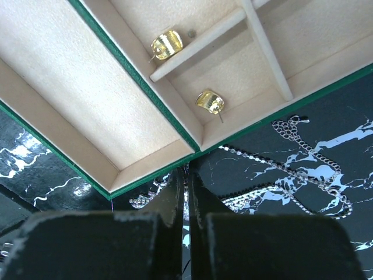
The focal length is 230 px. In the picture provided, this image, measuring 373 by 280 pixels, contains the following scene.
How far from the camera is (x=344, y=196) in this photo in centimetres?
15.5

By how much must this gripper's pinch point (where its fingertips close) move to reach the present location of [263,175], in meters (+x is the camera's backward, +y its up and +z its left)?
(0.000, -0.002, -0.051)

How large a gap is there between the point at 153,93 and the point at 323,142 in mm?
102

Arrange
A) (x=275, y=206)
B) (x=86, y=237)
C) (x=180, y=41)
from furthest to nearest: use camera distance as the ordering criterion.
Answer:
(x=275, y=206) → (x=180, y=41) → (x=86, y=237)

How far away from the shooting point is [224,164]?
5.78 inches

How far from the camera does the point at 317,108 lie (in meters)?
0.12

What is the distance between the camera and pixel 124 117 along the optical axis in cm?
12.7

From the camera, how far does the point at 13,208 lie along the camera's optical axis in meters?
0.19

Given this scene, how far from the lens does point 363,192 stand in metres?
0.15

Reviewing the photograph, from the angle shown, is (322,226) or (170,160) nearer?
(322,226)

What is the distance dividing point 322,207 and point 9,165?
0.750ft

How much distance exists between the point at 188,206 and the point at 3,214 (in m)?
0.20

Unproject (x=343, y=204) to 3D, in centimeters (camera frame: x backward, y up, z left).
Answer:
(-15.9, -4.3, -10.9)

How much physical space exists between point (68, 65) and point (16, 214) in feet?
0.52

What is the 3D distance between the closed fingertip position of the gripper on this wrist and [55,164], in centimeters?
9.3

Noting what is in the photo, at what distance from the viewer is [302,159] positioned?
14.0 cm

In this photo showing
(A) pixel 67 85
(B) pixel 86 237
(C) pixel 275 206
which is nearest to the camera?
(B) pixel 86 237

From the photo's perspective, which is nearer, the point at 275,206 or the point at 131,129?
the point at 131,129

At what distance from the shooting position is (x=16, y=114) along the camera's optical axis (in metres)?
0.11

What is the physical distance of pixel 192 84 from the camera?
112mm

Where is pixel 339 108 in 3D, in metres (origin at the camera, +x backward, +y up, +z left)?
(-0.119, 0.018, -0.079)

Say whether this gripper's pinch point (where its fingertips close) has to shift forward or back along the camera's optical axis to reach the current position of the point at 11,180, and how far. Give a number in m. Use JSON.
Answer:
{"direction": "forward", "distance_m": 0.024}

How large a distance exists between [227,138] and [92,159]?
82mm

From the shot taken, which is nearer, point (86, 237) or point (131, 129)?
point (86, 237)

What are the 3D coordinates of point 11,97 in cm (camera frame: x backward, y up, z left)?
(-11.2, 2.3, 8.8)

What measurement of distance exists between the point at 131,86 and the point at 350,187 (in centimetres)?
15.2

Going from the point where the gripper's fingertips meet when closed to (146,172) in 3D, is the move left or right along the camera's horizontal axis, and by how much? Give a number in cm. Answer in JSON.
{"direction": "left", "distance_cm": 2.2}
